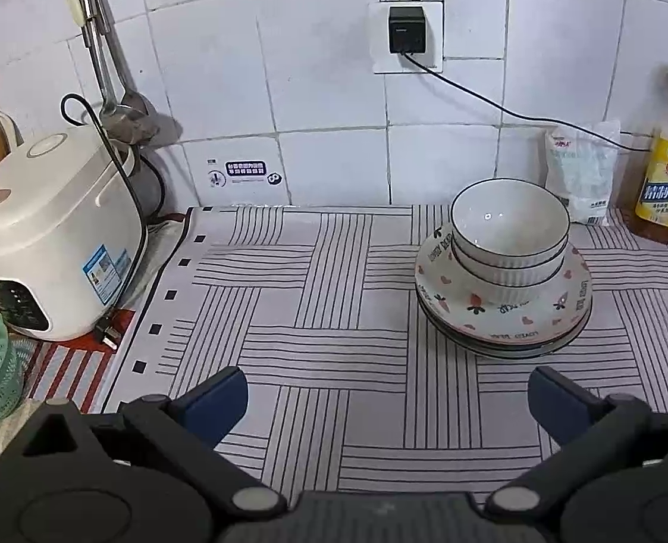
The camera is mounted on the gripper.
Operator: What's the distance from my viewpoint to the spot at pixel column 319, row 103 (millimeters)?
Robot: ~559 mm
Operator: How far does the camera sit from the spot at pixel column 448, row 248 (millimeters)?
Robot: ~511 mm
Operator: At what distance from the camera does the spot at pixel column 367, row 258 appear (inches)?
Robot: ~22.4 in
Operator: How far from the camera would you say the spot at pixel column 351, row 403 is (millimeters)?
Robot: ~417 mm
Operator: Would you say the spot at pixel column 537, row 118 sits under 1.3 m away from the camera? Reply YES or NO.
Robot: YES
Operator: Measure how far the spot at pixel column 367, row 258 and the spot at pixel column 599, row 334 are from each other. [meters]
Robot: ~0.300 m
